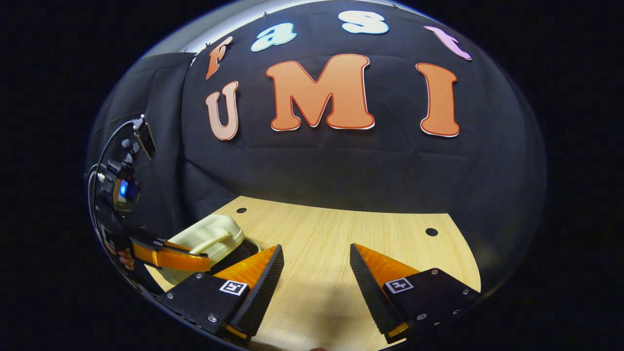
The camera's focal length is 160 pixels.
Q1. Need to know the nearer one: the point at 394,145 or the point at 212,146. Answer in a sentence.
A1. The point at 394,145 is closest.

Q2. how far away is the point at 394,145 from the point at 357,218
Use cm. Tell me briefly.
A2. Straight line: 34.2 cm.

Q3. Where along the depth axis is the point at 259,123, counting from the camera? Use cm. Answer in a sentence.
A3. I'd say 55.6 cm.

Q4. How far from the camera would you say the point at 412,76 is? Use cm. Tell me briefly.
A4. 31.6 cm from the camera.

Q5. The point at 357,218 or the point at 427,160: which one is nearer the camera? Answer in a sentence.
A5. That's the point at 427,160.

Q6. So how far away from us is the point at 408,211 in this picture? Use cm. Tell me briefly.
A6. About 55.6 cm.

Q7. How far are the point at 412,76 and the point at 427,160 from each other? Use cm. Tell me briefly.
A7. Approximately 32.8 cm.

